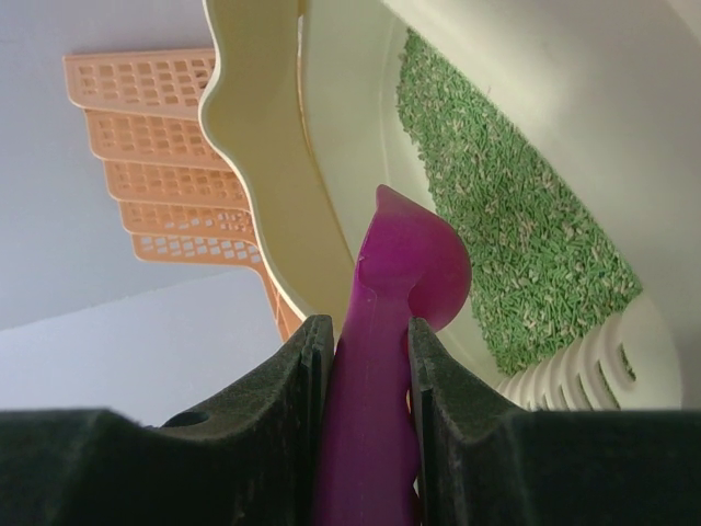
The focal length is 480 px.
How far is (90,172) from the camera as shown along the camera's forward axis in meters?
0.750

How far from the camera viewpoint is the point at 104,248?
91.9 cm

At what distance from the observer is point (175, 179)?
0.692 m

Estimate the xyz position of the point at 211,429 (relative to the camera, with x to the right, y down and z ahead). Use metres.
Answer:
(-0.018, 0.022, 0.063)

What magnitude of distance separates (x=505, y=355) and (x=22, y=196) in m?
0.750

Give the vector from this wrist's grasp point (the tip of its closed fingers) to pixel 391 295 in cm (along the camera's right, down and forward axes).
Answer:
(0.7, -0.9, 1.2)

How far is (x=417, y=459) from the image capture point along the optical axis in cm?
9.7

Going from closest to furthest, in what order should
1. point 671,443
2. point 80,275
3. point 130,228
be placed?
point 671,443 < point 130,228 < point 80,275

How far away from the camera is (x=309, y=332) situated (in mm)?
126

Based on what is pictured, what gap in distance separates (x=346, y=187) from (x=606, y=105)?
0.984ft

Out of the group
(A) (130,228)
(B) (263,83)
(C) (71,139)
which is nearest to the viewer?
(B) (263,83)

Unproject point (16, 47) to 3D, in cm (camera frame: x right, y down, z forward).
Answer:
(-37.3, -24.2, 56.1)

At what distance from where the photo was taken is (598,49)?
9.6 centimetres

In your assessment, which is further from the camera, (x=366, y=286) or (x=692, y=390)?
(x=366, y=286)

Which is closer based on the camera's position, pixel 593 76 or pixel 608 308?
pixel 593 76

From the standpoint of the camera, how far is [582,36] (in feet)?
0.317

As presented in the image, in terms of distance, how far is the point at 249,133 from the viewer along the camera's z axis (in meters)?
0.355

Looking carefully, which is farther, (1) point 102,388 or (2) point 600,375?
(1) point 102,388

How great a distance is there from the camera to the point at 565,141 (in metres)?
0.099

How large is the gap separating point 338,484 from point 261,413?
3.0cm

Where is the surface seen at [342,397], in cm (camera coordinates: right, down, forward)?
(-0.2, 3.2, 11.5)

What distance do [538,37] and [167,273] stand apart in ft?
3.536

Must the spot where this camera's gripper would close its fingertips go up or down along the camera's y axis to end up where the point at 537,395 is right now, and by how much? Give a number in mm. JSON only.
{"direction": "down", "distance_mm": 32}

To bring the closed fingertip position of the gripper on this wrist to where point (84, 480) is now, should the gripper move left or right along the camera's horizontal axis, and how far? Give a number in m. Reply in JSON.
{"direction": "left", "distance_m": 0.026}

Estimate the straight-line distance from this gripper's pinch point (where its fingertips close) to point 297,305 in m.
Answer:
0.167

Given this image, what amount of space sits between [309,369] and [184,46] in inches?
24.99

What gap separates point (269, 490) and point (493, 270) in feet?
0.849
